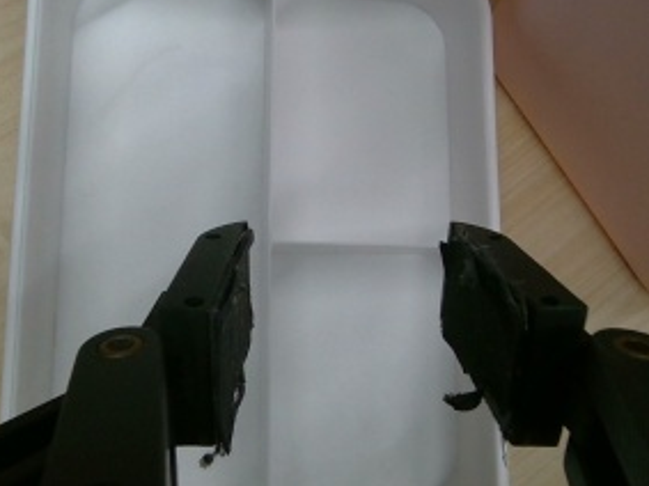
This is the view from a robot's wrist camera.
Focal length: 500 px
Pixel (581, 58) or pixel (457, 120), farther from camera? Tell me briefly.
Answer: Ranking pixel (581, 58) and pixel (457, 120) by depth, the farther comes out as pixel (457, 120).
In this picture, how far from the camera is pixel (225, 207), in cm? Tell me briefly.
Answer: Along the camera's viewing axis, pixel (225, 207) is 18.7 cm out.
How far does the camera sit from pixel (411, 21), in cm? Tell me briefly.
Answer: From the lens, pixel (411, 21) is about 20.6 cm away.
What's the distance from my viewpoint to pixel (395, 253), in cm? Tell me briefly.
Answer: Measured from the camera, pixel (395, 253) is 19.6 cm away.
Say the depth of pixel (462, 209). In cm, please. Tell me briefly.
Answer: Measured from the camera, pixel (462, 209) is 19.5 cm away.
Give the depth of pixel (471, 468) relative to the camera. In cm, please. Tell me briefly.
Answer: The depth of pixel (471, 468) is 18.4 cm.
